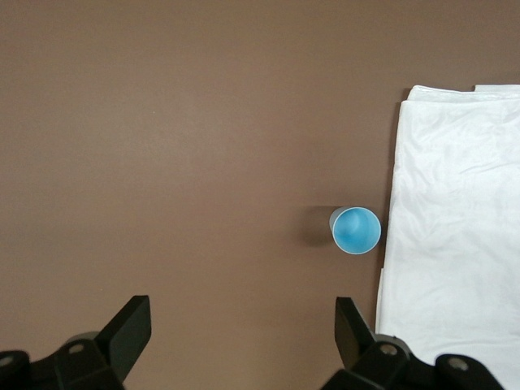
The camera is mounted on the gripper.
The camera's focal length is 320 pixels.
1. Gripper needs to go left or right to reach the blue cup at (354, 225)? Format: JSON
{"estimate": "right"}
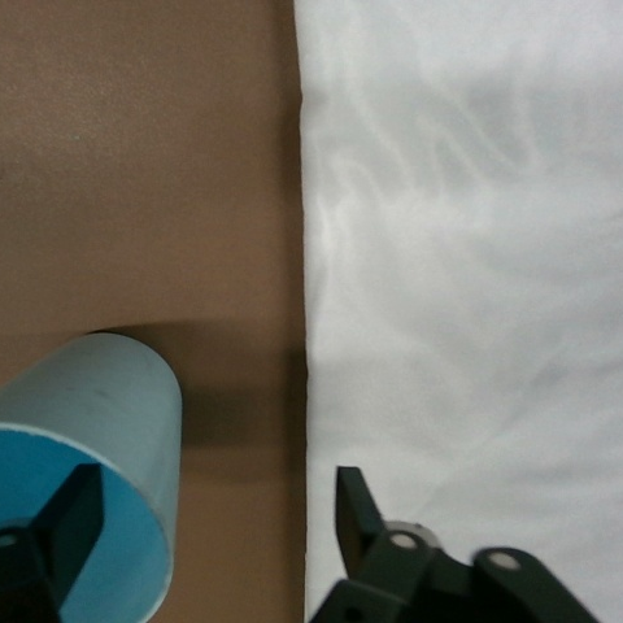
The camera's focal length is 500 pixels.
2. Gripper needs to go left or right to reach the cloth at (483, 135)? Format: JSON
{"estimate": "right"}
